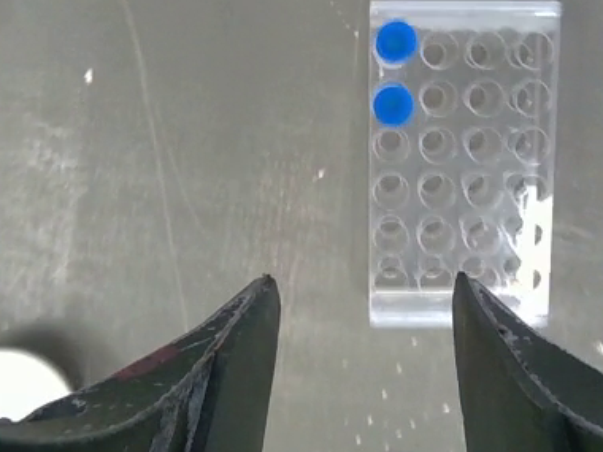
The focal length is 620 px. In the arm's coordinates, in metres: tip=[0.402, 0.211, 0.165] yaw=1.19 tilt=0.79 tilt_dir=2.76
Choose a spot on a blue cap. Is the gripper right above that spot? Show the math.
Blue cap: at (394, 37)
Going straight down, the gripper lands at: (370, 230)
Gap right in the picture ≈ 0.008 m
Gap up in the picture ≈ 0.070 m
Picture right, in the arm's axes = (cos(yaw), sin(yaw)) = (cos(1.19), sin(1.19)) = (0.372, 0.928)
Picture up, in the arm's axes = (-sin(yaw), cos(yaw)) = (-0.928, 0.372)
Move = gap right · picture right + gap up · picture up = 0.008 · (0.372, 0.928) + 0.070 · (-0.928, 0.372) = (-0.062, 0.033) m
New position = tip + move = (0.402, 0.211) + (-0.062, 0.033) = (0.340, 0.244) m
Distance to move = √((-0.062)² + 0.033²) = 0.070 m
Lined up (within 0.02 m)? 0.070 ≥ 0.02, so no
